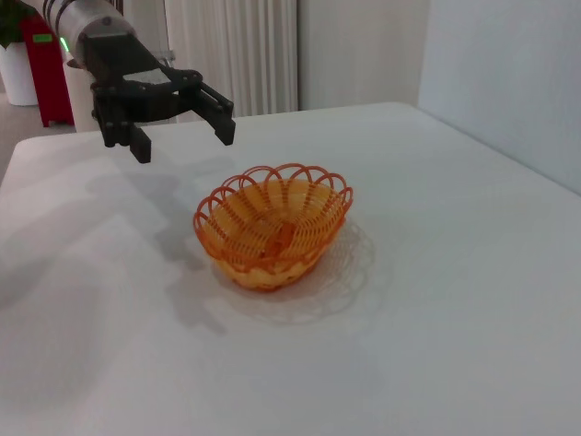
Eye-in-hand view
- Distance of the spot at pixel [431, 421] relative to the spot at pixel [232, 74]? Measure in inches.
- About 65.2 inches.
- I want to know how far the spot at pixel [464, 222] is from the camera. Measure in inches.
- About 21.7 inches.
- Is it the spot at pixel [53, 208] or the spot at pixel [457, 89] that's closer to the camera?
- The spot at pixel [53, 208].
- What's farther from the viewpoint: the spot at pixel [431, 421] or the spot at pixel [22, 213]?
- The spot at pixel [22, 213].
- From the camera, how far is the spot at pixel [448, 28]? Measure in inches.
- About 31.3 inches.
